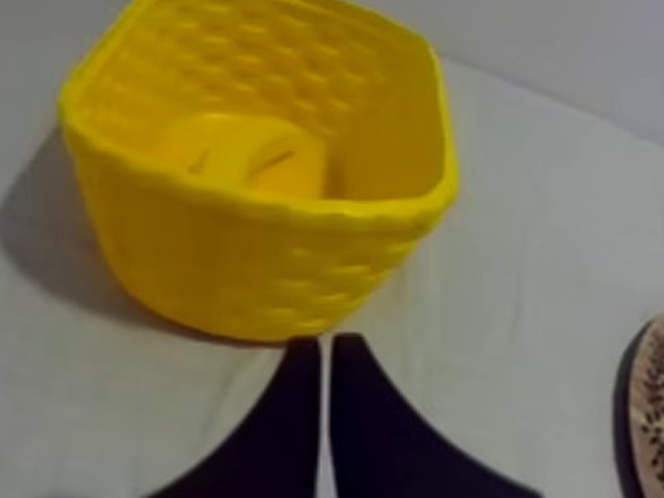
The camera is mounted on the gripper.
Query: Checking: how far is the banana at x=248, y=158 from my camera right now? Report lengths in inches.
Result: 17.6 in
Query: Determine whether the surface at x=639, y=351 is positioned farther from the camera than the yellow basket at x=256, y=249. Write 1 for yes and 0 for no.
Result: 1
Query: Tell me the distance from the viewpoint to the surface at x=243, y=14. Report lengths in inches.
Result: 16.7 in
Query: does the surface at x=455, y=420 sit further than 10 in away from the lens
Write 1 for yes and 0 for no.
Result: 1
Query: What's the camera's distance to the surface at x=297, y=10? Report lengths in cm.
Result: 42.6 cm
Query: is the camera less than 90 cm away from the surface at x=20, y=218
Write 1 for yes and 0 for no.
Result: 1
